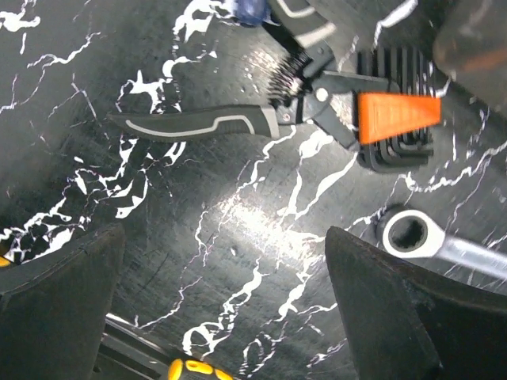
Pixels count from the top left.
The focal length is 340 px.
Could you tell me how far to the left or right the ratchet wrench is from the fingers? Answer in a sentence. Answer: The horizontal offset in the image from the tool tip to the ratchet wrench is 13.6 cm to the right.
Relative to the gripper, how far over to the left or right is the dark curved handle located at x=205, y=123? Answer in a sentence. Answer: To be in line with the dark curved handle located at x=205, y=123, the fingertips should slide 1.1 cm to the left.
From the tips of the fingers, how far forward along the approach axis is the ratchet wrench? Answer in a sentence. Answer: The forward distance from the fingertips along the tool axis to the ratchet wrench is 5.0 cm.
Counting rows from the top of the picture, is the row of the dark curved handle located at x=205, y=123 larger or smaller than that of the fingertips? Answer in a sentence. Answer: The row number is smaller for the dark curved handle located at x=205, y=123.
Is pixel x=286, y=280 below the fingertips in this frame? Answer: Yes.
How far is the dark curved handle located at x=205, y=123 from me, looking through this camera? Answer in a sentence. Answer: Along the camera's viewing axis, the dark curved handle located at x=205, y=123 is 20.5 cm out.
